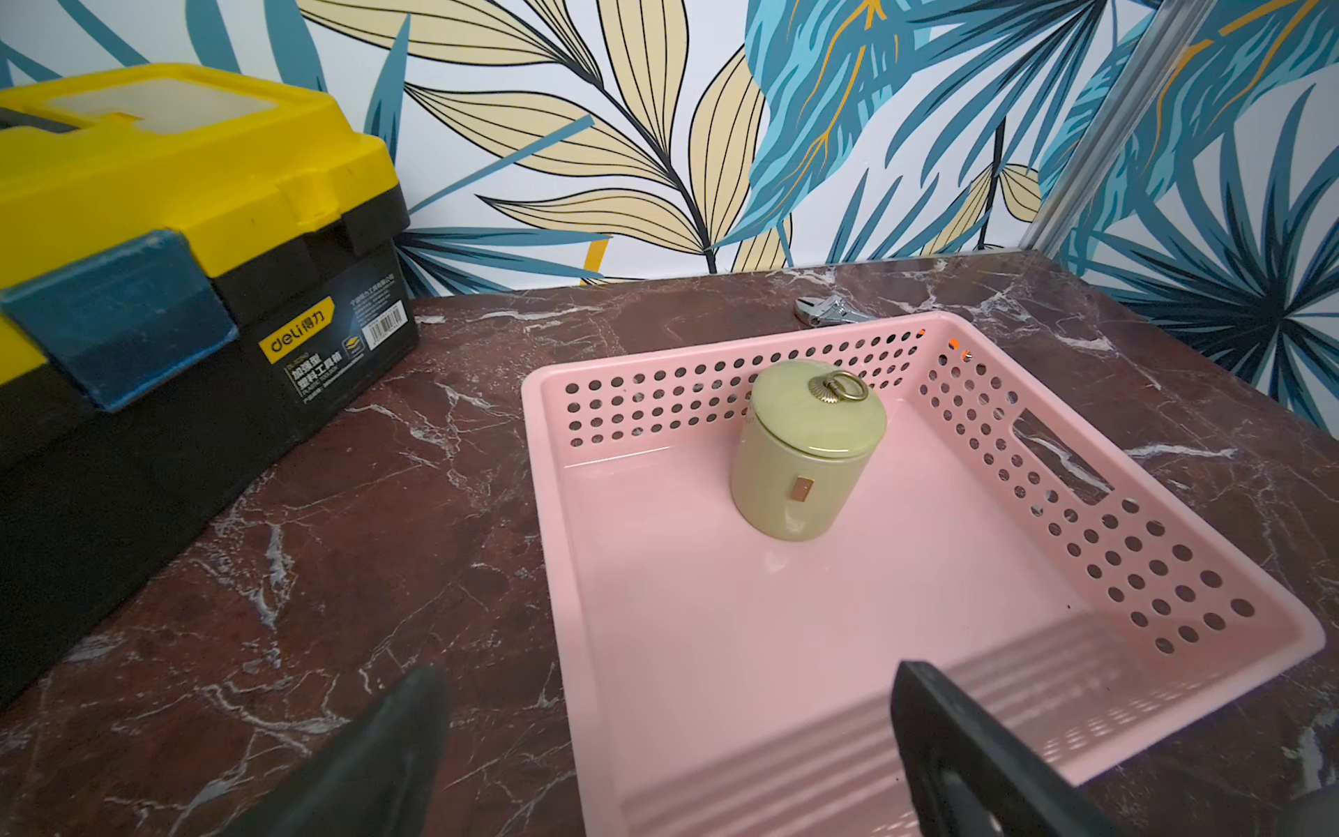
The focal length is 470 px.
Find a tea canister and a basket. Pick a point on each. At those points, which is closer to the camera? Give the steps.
Tea canister: at (816, 425), depth: about 26.3 cm
Basket: at (1011, 559), depth: about 32.2 cm
Comparison: 26.3 < 32.2
Closer to the camera: tea canister
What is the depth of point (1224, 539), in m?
0.25
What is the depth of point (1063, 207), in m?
0.68
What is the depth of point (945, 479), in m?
0.36
